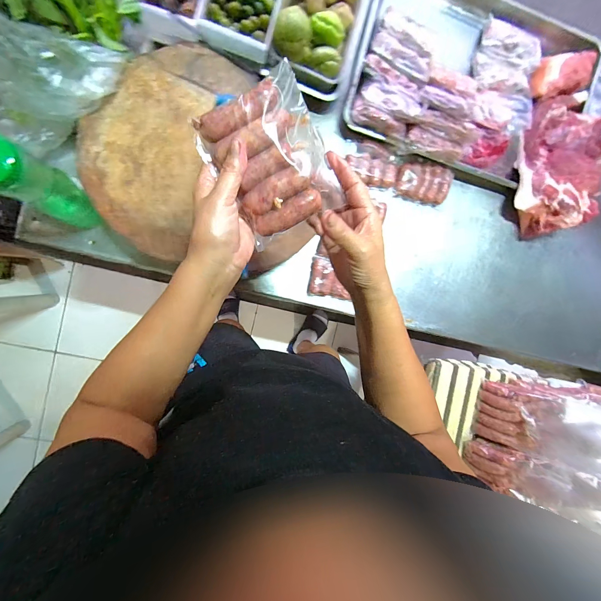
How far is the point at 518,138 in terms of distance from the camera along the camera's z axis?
706mm

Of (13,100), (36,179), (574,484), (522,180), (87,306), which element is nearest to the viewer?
(36,179)

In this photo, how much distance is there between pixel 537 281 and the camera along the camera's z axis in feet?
2.546

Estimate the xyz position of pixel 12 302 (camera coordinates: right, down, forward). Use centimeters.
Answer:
(-107.2, 0.9, 105.4)

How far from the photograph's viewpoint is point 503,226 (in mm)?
720

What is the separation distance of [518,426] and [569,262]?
0.477 meters

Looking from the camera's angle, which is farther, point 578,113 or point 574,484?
point 578,113

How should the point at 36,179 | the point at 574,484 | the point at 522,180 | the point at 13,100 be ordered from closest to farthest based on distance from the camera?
the point at 36,179 < the point at 13,100 < the point at 574,484 < the point at 522,180

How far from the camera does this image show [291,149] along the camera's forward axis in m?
0.290

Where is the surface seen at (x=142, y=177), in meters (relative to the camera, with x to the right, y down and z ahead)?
(-0.292, -0.226, 0.523)

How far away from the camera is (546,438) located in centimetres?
61.9

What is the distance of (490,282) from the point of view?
750 millimetres

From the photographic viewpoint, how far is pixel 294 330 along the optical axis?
1325 mm

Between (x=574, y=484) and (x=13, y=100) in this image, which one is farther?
(x=574, y=484)

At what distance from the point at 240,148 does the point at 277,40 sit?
451 millimetres

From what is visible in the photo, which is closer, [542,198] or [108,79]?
[108,79]

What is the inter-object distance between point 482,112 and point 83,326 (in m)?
1.605

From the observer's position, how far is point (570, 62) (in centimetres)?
63.9

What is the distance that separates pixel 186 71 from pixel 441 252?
676mm

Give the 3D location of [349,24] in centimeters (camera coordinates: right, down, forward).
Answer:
(10.3, -58.3, 59.8)

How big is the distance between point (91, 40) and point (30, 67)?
10.4 centimetres

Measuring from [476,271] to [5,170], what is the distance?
36.34 inches

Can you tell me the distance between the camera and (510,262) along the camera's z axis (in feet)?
2.441
